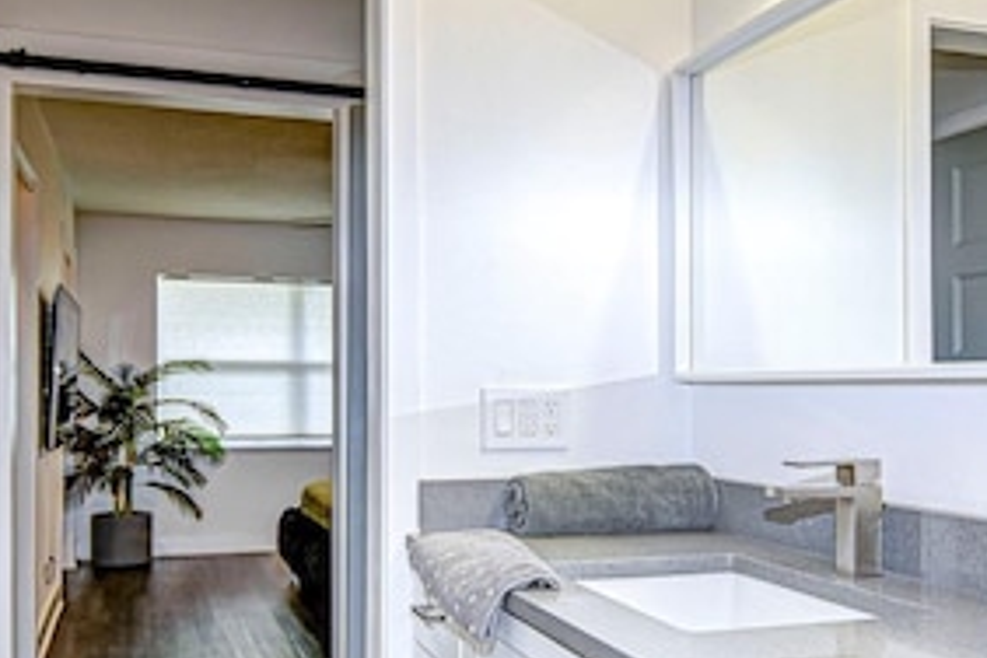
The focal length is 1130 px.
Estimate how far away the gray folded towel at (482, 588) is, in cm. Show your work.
Opposite edges: (410, 535), (493, 638)
Actual span ≈ 20.1 cm
Span in pixels = sqrt((493 - 410)^2 + (638 - 535)^2) = 132 px
Depth = focal length * actual span / span in pixels = 1130 * 20.1 / 132 = 172.1 cm
